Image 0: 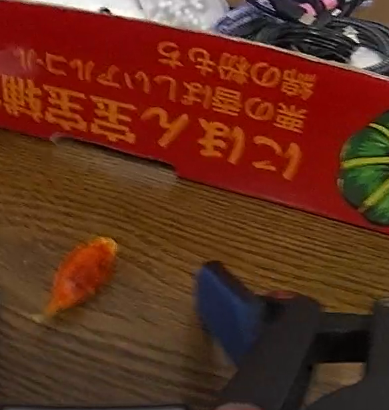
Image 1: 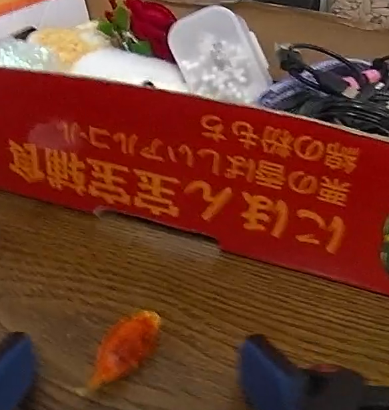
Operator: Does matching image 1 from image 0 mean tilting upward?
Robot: yes
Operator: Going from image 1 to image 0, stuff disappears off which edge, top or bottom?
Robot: top
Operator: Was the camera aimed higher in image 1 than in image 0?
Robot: yes
